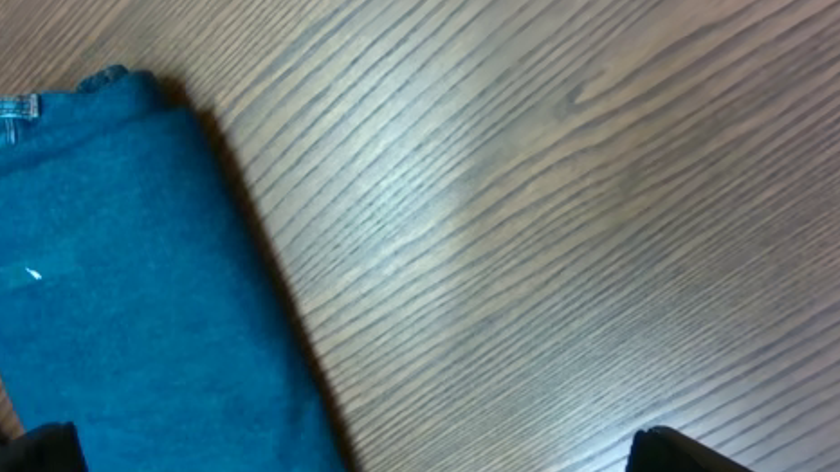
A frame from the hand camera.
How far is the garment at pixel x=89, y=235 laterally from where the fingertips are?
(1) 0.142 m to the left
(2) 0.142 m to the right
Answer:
1
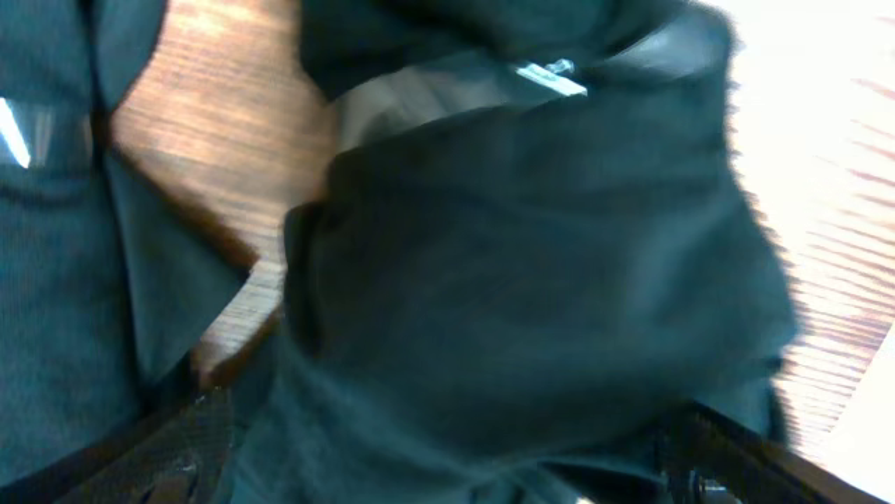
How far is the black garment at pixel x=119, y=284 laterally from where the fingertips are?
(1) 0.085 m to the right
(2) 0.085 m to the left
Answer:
2
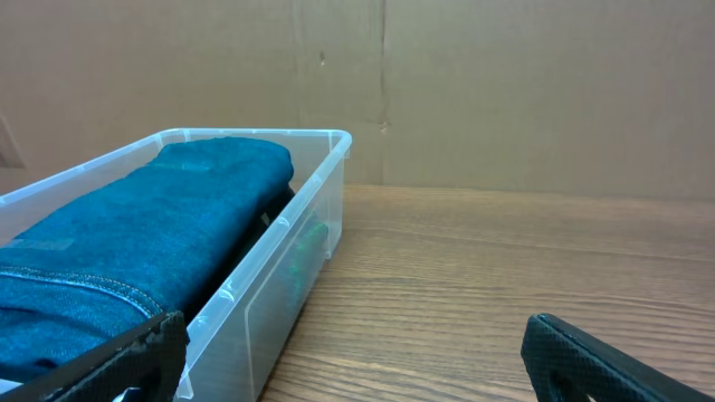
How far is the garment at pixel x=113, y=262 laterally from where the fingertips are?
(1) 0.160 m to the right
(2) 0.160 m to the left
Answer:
2
